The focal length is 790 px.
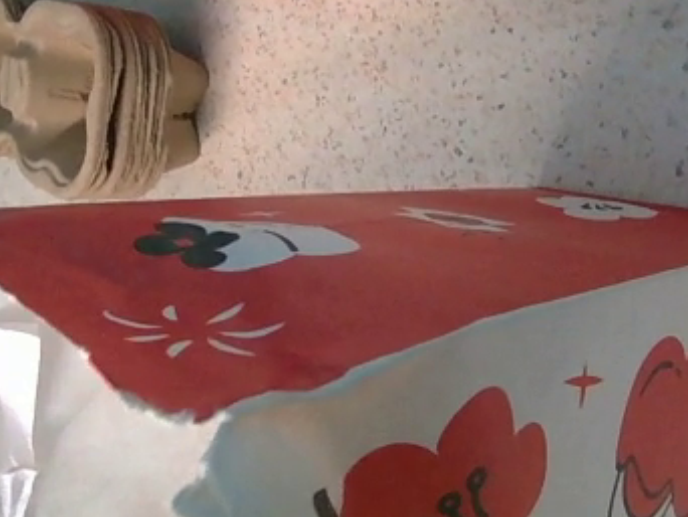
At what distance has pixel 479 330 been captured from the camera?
0.341 ft

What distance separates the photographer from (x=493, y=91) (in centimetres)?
34.0

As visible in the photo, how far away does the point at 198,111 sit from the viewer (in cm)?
48.5

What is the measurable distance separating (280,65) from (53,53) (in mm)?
144

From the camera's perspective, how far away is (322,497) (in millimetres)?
79

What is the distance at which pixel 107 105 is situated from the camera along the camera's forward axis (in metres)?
0.408

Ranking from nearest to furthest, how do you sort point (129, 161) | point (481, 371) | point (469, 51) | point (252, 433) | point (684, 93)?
point (252, 433) < point (481, 371) < point (684, 93) < point (469, 51) < point (129, 161)

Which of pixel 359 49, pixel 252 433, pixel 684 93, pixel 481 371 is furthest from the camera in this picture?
pixel 359 49

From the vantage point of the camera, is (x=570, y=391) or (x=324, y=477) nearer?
(x=324, y=477)

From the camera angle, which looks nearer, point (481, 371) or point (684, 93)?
point (481, 371)

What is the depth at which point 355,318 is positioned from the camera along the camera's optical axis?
10.2 centimetres

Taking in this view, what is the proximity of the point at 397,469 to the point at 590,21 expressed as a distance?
0.260 m

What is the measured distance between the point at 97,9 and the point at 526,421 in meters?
0.376

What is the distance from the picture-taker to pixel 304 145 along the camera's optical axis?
42.3 centimetres

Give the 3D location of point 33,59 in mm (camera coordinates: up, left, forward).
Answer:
(117, 183, 464)

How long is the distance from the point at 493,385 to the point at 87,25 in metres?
0.365

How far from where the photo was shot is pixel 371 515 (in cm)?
9.3

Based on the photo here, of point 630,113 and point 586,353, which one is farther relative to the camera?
point 630,113

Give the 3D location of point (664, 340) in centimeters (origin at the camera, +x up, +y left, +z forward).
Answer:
(-1.6, -6.2, 15.1)

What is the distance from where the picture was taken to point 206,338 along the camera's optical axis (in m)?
0.091

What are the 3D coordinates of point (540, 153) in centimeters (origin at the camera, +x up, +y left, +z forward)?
(4.3, -8.1, 32.7)

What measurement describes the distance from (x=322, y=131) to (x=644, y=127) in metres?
0.170

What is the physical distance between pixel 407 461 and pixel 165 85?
368 mm
